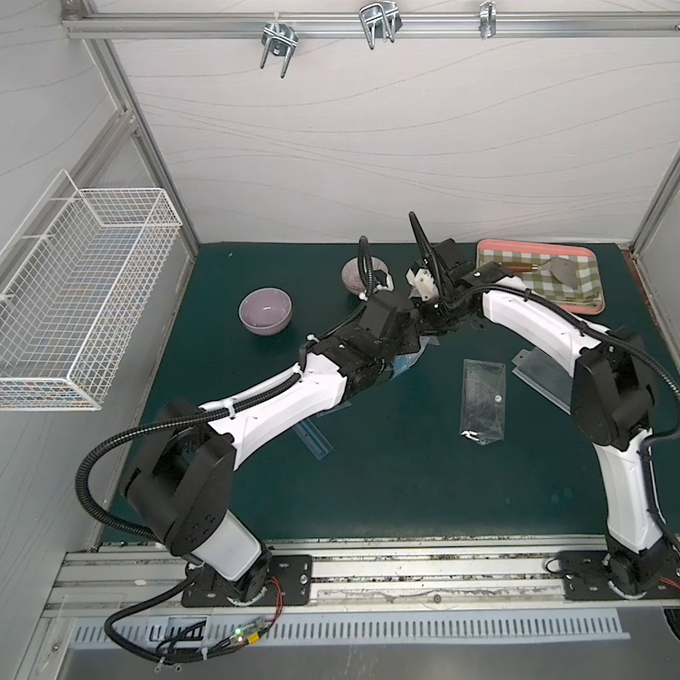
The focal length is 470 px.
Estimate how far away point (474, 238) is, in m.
1.246
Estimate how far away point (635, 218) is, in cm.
121.6
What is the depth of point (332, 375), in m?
0.587
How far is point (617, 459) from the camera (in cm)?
58.3
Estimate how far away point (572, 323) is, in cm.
59.3
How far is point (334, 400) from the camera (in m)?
0.594
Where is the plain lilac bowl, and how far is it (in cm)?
(266, 311), 107.5 cm
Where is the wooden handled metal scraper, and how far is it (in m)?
(564, 270), 1.175 m
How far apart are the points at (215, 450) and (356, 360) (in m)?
0.225
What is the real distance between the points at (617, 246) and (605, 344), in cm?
79.8
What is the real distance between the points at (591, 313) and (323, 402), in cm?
77.2
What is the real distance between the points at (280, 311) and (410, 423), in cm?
39.4
